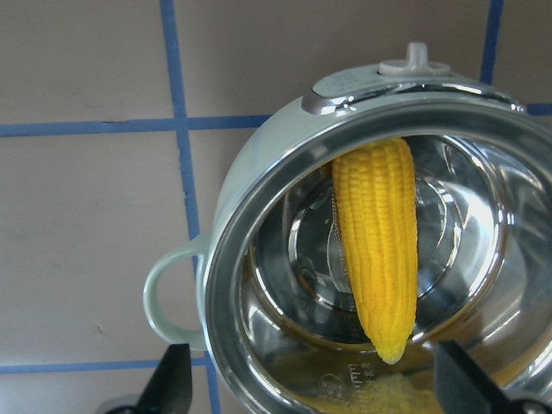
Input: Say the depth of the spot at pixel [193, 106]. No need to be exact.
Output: 12in
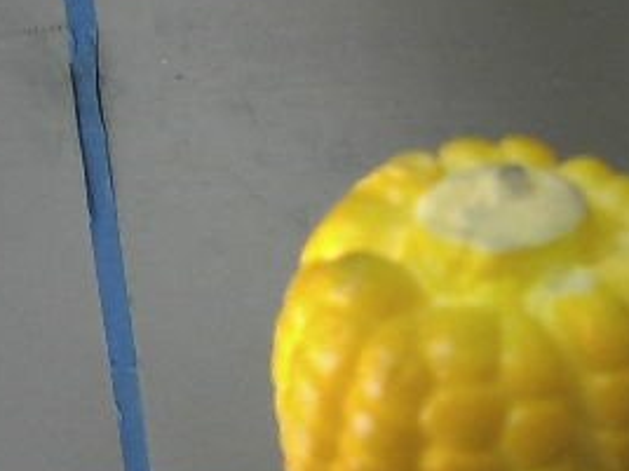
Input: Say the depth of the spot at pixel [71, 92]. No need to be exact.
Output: 15in
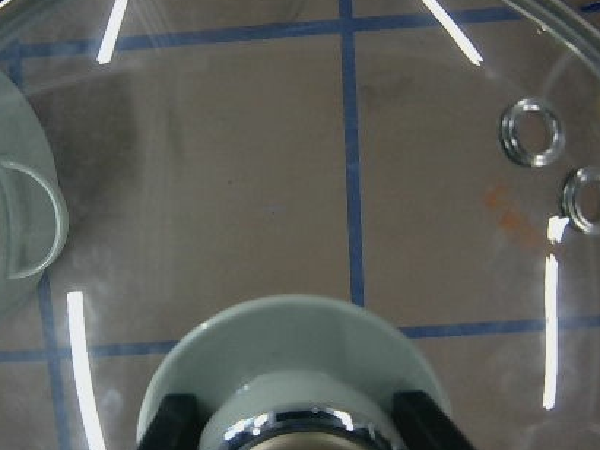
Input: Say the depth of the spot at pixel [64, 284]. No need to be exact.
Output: 18in
